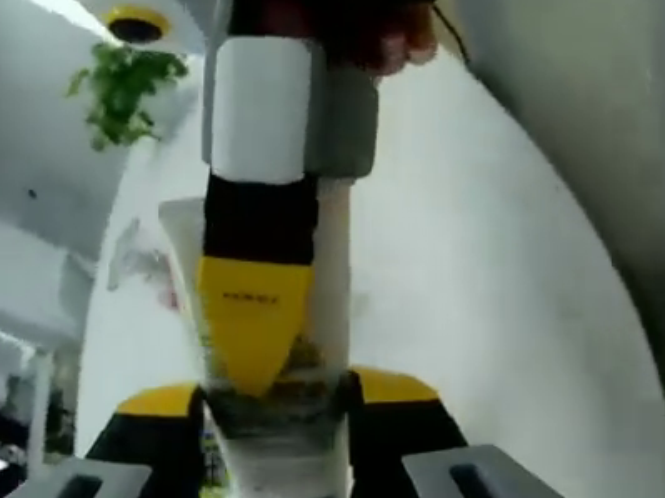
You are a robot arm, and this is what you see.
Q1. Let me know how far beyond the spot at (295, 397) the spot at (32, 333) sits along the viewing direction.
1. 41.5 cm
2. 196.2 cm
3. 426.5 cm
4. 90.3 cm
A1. 2

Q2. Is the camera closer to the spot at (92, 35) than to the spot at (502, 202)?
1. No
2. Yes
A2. 1

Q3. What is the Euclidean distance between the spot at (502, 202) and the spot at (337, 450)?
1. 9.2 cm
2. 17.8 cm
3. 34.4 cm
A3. 2

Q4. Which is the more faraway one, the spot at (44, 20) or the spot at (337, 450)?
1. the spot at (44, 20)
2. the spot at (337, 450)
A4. 1

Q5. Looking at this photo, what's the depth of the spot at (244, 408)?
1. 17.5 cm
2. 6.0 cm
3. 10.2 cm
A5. 3

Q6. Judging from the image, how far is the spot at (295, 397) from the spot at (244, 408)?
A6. 1.7 cm

